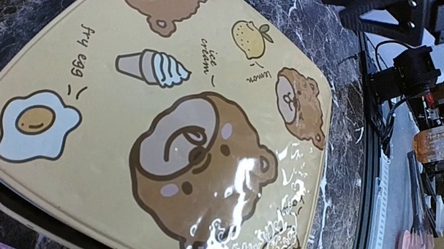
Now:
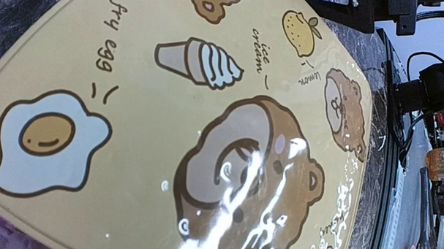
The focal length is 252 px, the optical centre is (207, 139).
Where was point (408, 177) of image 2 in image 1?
[393, 163]
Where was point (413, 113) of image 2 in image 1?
[392, 100]
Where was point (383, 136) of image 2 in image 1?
[361, 128]
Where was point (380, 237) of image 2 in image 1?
[367, 227]
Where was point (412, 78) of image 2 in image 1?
[390, 64]
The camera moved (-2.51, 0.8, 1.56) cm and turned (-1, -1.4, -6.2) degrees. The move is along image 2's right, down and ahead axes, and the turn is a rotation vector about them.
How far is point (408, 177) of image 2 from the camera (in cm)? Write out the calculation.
Same point in image 1: (393, 163)
Lens distortion: too large to triangulate
Estimated depth ≈ 42.7 cm
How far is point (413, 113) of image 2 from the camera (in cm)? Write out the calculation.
Same point in image 1: (392, 100)
Lens distortion: too large to triangulate
Estimated depth ≈ 43.8 cm
